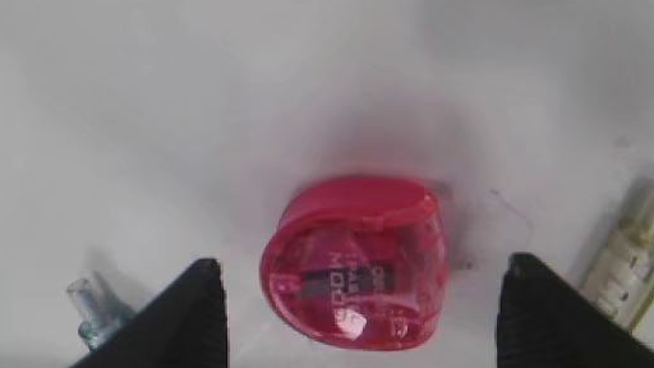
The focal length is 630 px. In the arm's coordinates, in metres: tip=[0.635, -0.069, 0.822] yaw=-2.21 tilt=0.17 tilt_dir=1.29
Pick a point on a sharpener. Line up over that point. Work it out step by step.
Sharpener: at (357, 263)
Spot straight below the gripper: (367, 239)
Offset right in the picture ≈ -0.002 m
Offset up in the picture ≈ -0.007 m
Picture right, in the arm's axes = (cos(yaw), sin(yaw)) = (cos(-2.21), sin(-2.21)) = (-0.597, -0.803)
Picture up, in the arm's axes = (-sin(yaw), cos(yaw)) = (0.803, -0.597)
Move = offset right × picture right + offset up × picture up = -0.002 × (-0.597, -0.803) + (-0.007) × (0.803, -0.597) = (-0.004, 0.006) m
Target = tip + move = (0.635, -0.069) + (-0.004, 0.006) = (0.631, -0.063) m
Length of the move = √((-0.004)² + 0.006²) = 0.007 m
Lined up already (within 0.02 m)? 0.007 < 0.02, so yes
